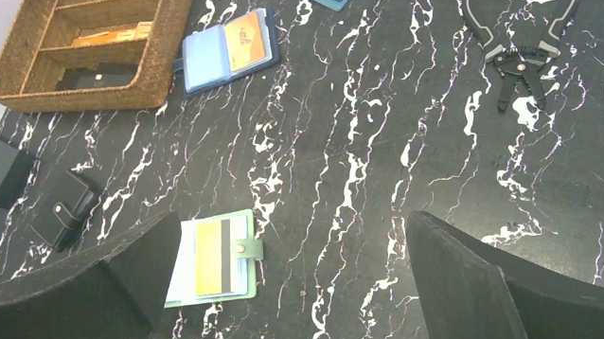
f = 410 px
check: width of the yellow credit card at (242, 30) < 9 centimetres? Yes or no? Yes
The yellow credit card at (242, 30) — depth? Around 59 centimetres
